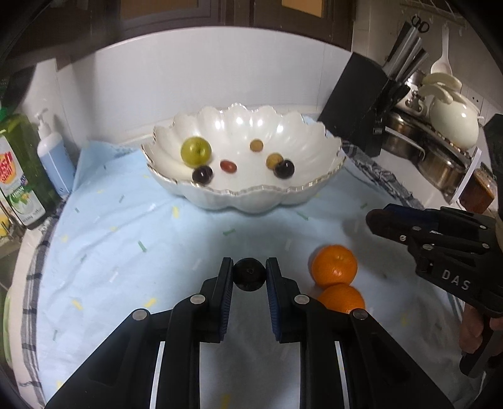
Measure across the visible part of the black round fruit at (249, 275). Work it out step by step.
Physical size ≈ 2.2 cm
Opposite edges: (249, 257), (249, 291)
Size in the image = 291 - 257 = 34 px
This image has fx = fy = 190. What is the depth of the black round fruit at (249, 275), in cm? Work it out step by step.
Distance = focal length · physical size / size in the image = 190 · 2.2 / 34 = 12.3 cm
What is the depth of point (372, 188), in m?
0.272
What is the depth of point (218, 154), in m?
0.319
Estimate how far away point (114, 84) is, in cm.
22.3
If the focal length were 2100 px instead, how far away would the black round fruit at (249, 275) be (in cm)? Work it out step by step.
Distance = focal length · physical size / size in the image = 2100 · 2.2 / 34 = 135.9 cm
